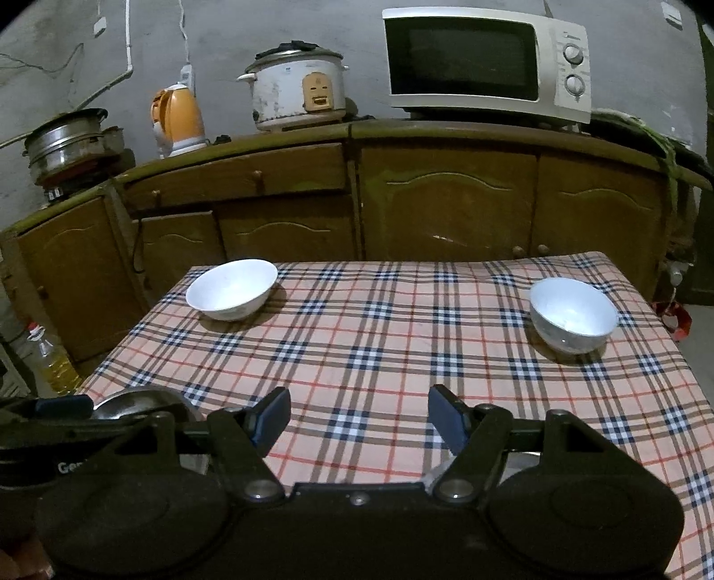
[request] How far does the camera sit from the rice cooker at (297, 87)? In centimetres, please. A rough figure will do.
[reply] 71 cm
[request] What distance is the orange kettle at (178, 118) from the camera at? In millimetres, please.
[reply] 772 mm
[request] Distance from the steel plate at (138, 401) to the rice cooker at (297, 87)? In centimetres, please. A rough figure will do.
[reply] 79 cm
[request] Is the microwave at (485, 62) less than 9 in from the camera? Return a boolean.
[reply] false
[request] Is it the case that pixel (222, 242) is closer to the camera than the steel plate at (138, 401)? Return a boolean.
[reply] false
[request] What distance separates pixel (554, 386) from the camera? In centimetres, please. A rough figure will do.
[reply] 34 cm
